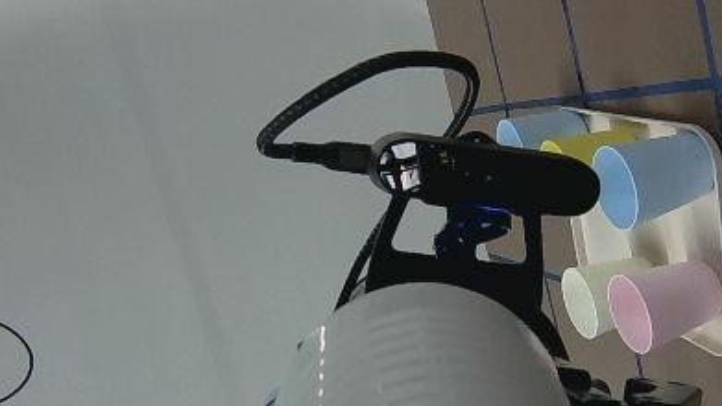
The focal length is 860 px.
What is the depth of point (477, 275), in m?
0.311
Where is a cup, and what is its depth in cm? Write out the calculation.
Location: (661, 303)
Opposite edges: (659, 266), (675, 338)
Span in pixels = √((675 − 659)² + (338 − 266)²) = 74 px
True span ≈ 6.7 cm
Distance from the camera = focal length × true span / span in pixels = 860 × 6.7 / 74 = 77.9 cm
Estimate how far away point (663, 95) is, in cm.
78.2
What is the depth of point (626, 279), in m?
0.783
